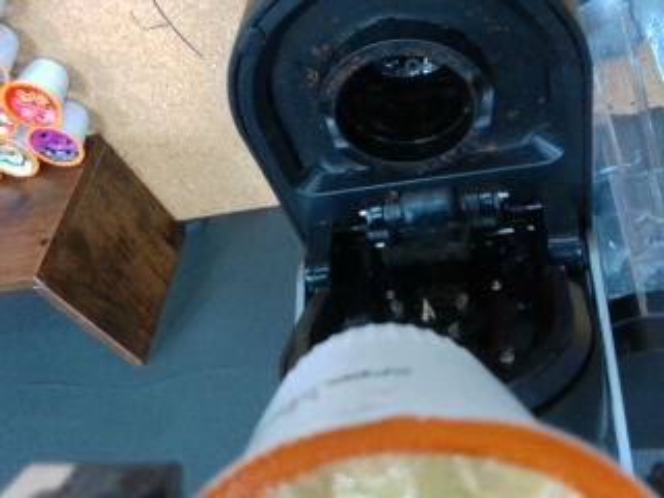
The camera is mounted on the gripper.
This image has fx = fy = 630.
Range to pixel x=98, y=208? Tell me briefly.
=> Maybe 609 millimetres.
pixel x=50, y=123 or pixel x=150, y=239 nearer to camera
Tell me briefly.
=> Pixel x=50, y=123 sits closer.
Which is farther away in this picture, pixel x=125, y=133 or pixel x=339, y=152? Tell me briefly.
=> Probably pixel x=125, y=133.
